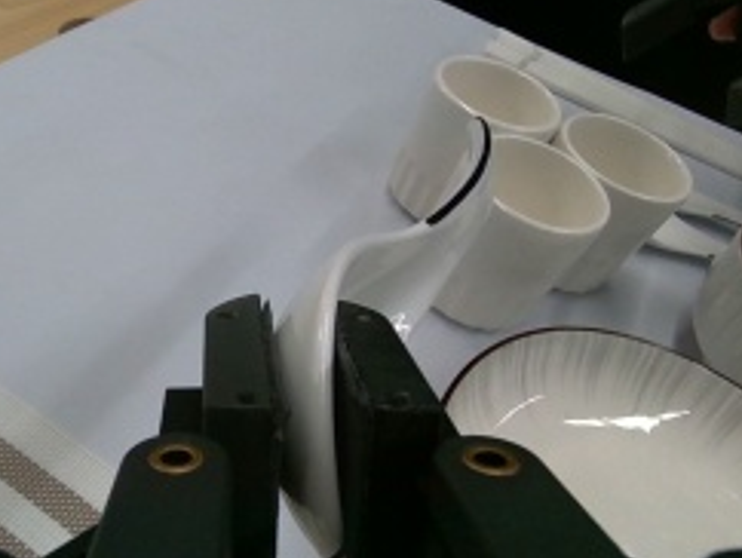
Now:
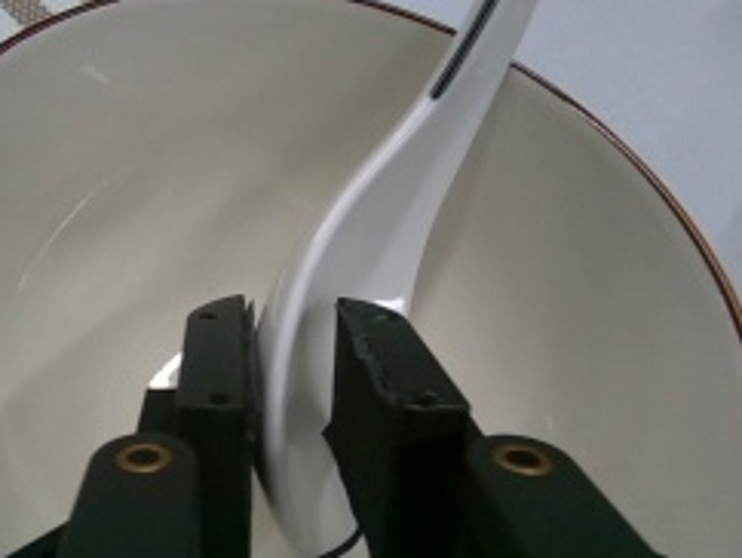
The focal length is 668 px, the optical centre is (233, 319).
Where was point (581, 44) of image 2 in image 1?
[183, 316]
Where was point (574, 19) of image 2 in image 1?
[180, 290]
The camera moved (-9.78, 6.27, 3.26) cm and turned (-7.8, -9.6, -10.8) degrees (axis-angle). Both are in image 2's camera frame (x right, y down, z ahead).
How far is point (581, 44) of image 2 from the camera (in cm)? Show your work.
In image 1: (183, 316)
Lens distortion: small
Without the rotation = (183, 316) rotated by (7.8, 9.6, 10.8) degrees = (305, 226)
Parallax in x = 305 - 581 = -276 px
Pixels from centre = 305 - 233 = 72 px
Depth = (focal length * move right - pixels from centre * move ahead) / parallax = (668 * (-9.78) - 72 * 3.26) / (-276) = (-6533.04 - 234.72) / (-276) = -6767.76 / (-276) = 24.5 cm
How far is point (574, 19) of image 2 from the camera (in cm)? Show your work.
In image 1: (180, 290)
Lens distortion: small
Without the rotation = (180, 290) rotated by (7.8, 9.6, 10.8) degrees = (307, 199)
Parallax in x = 307 - 574 = -267 px
Pixels from centre = 307 - 233 = 74 px
Depth = (focal length * move right - pixels from centre * move ahead) / parallax = (668 * (-9.78) - 74 * 3.26) / (-267) = (-6533.04 - 241.24) / (-267) = -6774.28 / (-267) = 25.4 cm
